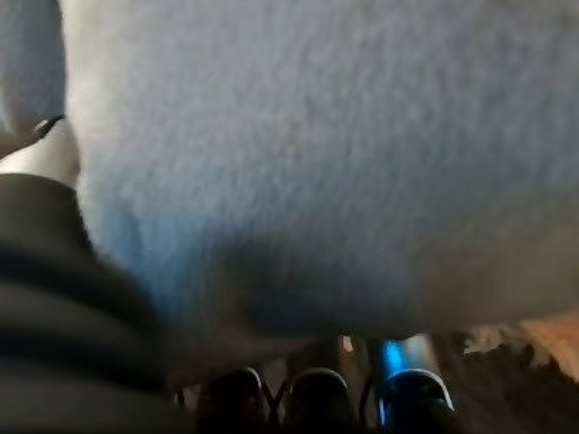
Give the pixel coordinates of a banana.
I don't see a banana.

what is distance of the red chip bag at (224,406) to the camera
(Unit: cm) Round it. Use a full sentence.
No red chip bag in view, so I can't say.

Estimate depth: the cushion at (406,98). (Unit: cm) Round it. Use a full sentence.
The range from the camera to the cushion at (406,98) is 5 cm.

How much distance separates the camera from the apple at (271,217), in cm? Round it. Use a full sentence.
I can't find the apple in this picture.

